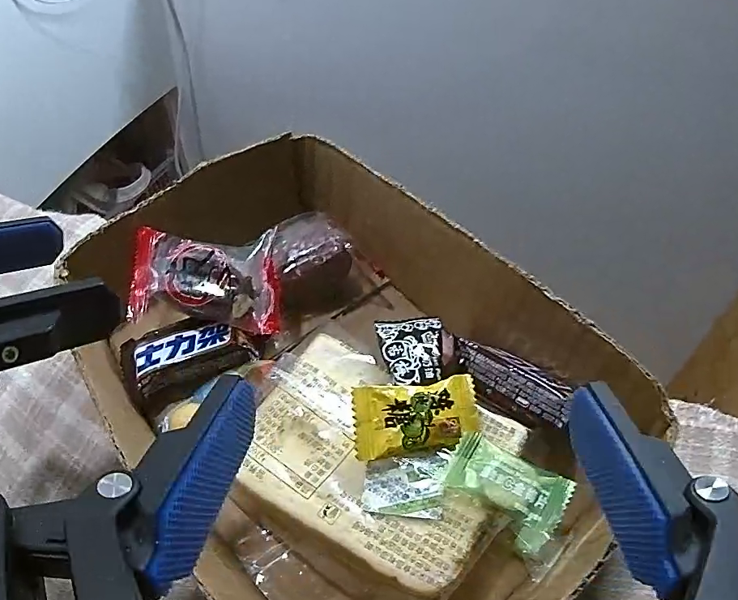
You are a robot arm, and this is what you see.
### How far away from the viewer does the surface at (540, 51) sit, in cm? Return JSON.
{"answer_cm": 49.8}

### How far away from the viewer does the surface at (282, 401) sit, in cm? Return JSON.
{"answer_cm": 20.0}

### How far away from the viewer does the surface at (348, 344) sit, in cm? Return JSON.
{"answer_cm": 22.0}

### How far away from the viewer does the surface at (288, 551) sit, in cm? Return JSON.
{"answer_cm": 19.1}

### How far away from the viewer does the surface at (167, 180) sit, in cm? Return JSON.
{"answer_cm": 83.2}

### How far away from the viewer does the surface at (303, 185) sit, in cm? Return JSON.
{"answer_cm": 30.6}

